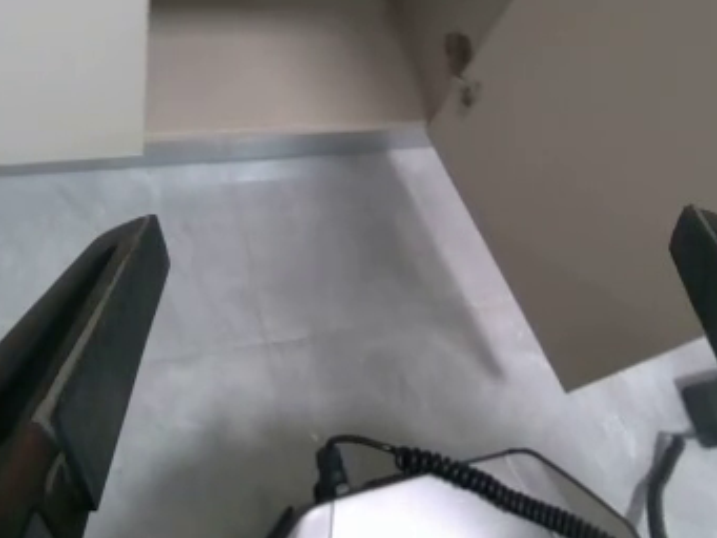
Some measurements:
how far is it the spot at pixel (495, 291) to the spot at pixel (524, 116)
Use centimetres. Just about 31.9 centimetres.
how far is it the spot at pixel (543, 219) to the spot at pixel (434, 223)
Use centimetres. Just about 25.7 centimetres.
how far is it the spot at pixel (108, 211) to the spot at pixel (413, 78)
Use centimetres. Just about 43.3 centimetres.
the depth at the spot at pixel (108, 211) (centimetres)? Roughly 85.0 centimetres.
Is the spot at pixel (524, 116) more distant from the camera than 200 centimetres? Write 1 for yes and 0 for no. 0
